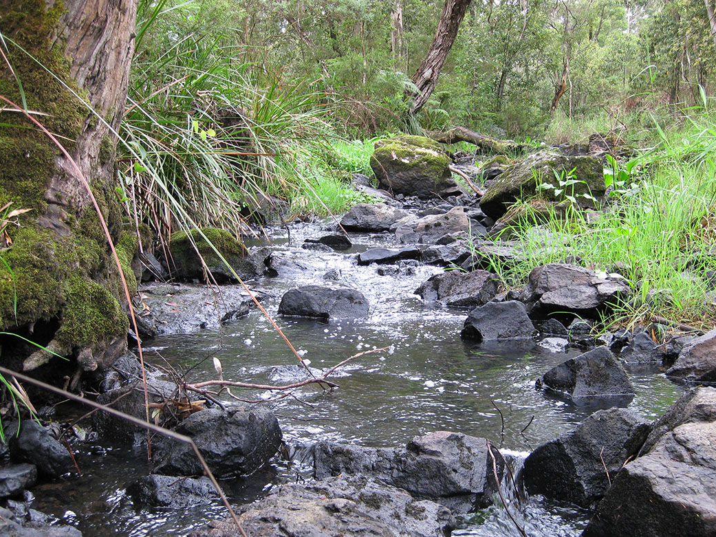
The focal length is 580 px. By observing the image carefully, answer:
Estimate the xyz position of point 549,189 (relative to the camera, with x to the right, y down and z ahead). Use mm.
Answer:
(2138, -882, 6488)

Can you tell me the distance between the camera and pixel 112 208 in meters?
2.97

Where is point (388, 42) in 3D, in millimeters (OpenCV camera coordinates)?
(806, -5900, 15140)

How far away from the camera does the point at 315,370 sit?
3043 mm

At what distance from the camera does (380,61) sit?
12.9m

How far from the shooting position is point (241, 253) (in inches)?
195

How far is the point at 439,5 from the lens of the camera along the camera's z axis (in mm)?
21481

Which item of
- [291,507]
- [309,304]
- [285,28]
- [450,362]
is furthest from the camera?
[285,28]

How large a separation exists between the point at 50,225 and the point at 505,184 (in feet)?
17.3

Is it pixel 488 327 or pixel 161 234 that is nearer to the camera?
pixel 488 327

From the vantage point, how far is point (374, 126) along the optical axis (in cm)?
1196

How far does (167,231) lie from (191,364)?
6.06 ft

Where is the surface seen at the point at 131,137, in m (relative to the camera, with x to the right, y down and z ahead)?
(-1.51, -0.87, 3.86)

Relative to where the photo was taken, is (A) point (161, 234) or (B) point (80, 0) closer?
(B) point (80, 0)

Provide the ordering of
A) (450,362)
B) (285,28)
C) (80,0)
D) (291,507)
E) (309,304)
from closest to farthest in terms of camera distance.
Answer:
(291,507) → (80,0) → (450,362) → (309,304) → (285,28)

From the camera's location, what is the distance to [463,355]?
3375 mm

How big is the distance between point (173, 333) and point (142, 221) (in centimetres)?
107

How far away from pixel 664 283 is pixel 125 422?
3243 millimetres

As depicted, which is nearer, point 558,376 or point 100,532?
point 100,532

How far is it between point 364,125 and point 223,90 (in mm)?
7287

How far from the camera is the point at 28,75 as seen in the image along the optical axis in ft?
7.80

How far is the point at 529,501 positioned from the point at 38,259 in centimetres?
204

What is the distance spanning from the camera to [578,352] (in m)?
3.51
